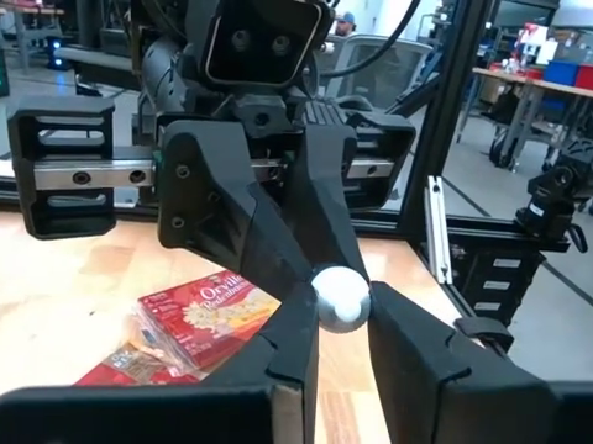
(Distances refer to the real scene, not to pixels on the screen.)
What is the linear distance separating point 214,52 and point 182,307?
0.261 metres

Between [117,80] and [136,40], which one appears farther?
[117,80]

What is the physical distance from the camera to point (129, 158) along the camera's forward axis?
0.161 metres

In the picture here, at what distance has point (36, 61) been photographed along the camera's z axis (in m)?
4.980

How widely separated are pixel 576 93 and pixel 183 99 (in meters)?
4.305

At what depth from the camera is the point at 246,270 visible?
14.8cm

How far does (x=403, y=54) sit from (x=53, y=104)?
5.244ft

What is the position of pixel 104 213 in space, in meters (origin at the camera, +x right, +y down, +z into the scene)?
(-0.084, -0.003, 0.175)

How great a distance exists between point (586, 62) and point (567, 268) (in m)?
2.426

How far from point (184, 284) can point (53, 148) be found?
0.272 m

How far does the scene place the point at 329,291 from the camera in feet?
0.325

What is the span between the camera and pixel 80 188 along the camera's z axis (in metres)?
0.165

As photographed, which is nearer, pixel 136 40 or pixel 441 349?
pixel 441 349

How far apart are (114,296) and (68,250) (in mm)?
107

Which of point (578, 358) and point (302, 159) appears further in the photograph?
point (578, 358)

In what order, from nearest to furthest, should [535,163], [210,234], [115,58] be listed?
[210,234]
[115,58]
[535,163]

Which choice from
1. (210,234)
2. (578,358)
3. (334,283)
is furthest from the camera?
(578,358)

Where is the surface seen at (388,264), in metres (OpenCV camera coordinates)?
(0.121, 0.057, 0.527)

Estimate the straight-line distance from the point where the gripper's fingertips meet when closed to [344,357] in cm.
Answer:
27.3

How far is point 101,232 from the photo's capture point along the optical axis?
169 mm

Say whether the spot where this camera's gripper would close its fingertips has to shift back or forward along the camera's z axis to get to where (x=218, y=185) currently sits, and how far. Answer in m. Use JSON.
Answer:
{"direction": "forward", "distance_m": 0.035}

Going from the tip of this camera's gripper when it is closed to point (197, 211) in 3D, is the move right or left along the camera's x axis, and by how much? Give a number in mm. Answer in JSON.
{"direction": "left", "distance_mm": 52}

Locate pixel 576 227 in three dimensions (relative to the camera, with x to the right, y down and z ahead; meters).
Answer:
(0.449, 0.009, 0.631)

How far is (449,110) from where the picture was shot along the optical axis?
1.686 feet

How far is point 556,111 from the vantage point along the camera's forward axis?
3939mm

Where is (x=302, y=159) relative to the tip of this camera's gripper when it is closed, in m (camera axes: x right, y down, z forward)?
(-0.009, -0.047, 0.064)

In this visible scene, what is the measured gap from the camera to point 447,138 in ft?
1.744
